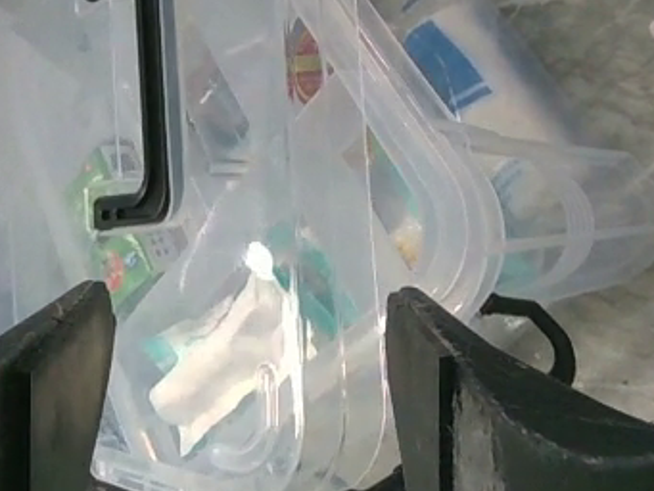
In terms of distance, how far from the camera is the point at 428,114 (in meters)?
0.178

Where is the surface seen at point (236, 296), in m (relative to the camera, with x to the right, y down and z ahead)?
(-0.027, 0.015, 0.222)

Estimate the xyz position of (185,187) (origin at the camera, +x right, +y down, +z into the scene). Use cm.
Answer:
(-3.7, -1.5, 19.6)

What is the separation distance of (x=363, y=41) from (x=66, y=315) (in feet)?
0.333

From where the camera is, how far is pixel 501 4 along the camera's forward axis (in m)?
0.296

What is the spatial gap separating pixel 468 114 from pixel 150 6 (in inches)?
4.86

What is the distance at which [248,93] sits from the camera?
0.205 meters

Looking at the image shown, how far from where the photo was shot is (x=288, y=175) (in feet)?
0.650

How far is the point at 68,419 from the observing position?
117mm

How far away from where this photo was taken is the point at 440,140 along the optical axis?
17.4 centimetres

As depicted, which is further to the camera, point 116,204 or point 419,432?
point 116,204

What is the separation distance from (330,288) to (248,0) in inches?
3.20

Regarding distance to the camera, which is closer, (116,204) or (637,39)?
(116,204)

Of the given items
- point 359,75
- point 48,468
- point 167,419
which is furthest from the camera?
point 167,419

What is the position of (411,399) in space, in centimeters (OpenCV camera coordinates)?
(1.3, 2.4, 12.1)

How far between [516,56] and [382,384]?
14.8 centimetres

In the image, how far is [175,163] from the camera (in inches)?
7.62

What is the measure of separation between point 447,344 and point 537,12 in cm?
21.5

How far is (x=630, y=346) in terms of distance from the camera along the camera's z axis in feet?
0.890

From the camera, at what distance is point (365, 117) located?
18.2cm

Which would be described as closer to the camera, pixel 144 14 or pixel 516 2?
pixel 144 14

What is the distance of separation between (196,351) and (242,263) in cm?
3.9

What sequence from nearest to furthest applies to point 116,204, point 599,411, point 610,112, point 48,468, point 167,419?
point 599,411, point 48,468, point 116,204, point 167,419, point 610,112
